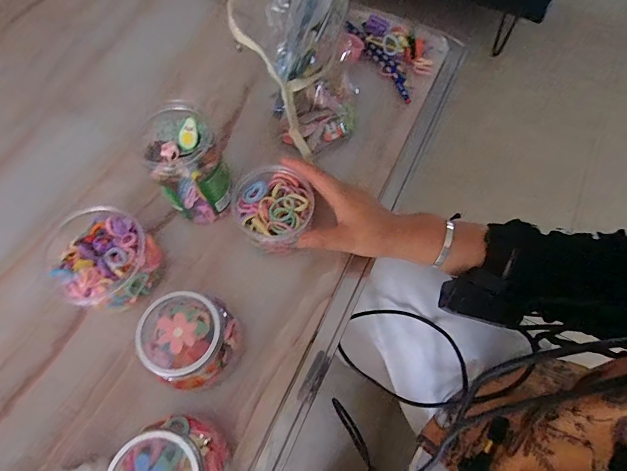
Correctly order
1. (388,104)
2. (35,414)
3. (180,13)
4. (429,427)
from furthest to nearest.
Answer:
(180,13)
(388,104)
(429,427)
(35,414)

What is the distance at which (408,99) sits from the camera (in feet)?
1.619

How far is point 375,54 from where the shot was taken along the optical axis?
0.513 meters

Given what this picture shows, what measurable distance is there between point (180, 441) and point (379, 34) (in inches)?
21.36

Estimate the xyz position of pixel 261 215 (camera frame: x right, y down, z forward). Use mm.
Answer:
(-54, -20, 377)

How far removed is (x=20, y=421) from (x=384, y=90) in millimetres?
542

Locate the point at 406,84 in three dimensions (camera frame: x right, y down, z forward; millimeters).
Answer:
(125, -203, 492)

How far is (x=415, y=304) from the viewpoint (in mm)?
463

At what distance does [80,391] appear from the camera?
0.358 metres

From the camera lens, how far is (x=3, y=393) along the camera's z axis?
0.353 meters

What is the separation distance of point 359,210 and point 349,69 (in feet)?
0.739

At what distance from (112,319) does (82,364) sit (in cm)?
5.0

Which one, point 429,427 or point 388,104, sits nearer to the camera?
point 429,427

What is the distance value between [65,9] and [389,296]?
2.182 ft

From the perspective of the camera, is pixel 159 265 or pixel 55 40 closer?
pixel 159 265

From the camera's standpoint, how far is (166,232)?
1.347 feet

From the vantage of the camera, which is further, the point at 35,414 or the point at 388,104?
the point at 388,104

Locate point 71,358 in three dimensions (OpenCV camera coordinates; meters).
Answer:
(-0.243, 0.124, 0.369)

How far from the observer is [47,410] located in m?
0.347

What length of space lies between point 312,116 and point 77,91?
41.0 centimetres

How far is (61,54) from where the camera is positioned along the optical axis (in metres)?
0.584

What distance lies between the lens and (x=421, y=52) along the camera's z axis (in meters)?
0.527

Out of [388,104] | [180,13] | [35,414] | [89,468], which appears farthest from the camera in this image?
[180,13]
